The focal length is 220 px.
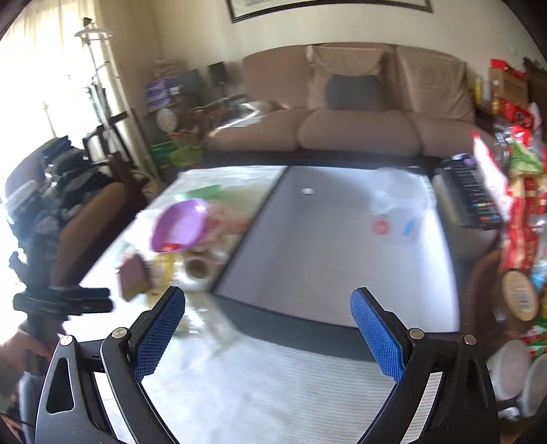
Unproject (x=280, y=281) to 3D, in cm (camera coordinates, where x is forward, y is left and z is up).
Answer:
(36.2, -1.2, -10.1)

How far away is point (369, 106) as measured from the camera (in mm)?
1061

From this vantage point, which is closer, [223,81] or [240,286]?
[240,286]

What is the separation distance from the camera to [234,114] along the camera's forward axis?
55.94 inches

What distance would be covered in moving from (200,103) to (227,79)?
336 millimetres

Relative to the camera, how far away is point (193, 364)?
0.263 meters

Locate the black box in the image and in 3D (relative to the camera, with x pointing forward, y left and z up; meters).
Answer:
[327,245], at (0.400, -0.103, -0.045)

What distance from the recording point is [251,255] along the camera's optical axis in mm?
310

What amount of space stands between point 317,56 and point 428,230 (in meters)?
1.363

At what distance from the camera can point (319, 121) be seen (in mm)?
1050

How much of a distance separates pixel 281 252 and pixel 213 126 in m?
1.183

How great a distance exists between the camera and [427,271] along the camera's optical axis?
30.2cm

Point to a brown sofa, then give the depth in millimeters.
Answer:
(356, 126), 956 millimeters

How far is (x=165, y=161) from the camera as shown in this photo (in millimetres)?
1518

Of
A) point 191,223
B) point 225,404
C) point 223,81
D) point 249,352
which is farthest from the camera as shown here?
point 223,81

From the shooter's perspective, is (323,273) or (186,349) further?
(323,273)

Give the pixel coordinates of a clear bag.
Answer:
[394,210]

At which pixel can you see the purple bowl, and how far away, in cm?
[182,224], 42.5 cm

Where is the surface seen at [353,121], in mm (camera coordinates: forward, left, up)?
(980, -417, 518)

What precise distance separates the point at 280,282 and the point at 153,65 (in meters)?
2.194

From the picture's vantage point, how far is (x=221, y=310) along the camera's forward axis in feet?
0.782
